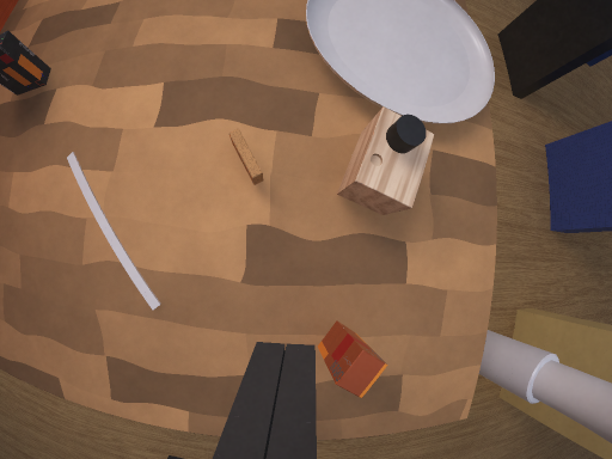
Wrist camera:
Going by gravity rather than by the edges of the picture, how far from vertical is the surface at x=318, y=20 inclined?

roughly 67 deg

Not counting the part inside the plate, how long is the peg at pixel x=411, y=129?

roughly 2.3 cm

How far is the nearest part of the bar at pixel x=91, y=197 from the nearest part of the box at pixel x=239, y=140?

roughly 15.7 cm

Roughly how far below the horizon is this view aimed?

roughly 83 deg

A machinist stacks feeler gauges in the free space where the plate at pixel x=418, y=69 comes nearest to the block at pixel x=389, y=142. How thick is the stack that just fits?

roughly 2.7 cm

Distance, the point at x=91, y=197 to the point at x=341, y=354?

roughly 31.2 cm

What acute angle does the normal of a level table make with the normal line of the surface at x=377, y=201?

roughly 90 deg

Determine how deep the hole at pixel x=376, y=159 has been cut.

roughly 0.4 cm

